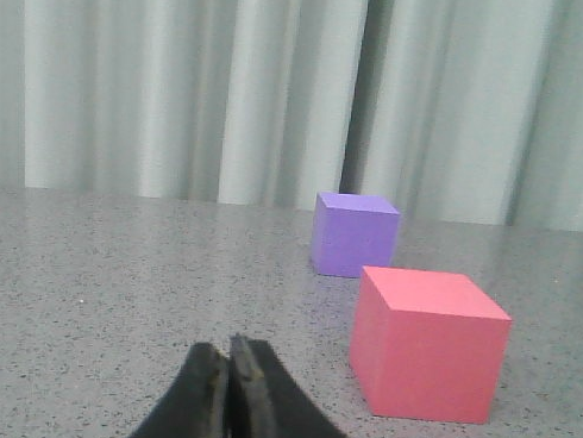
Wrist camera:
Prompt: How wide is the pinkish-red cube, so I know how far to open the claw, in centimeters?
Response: approximately 8.2 cm

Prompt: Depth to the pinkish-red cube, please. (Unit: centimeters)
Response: approximately 28.8 cm

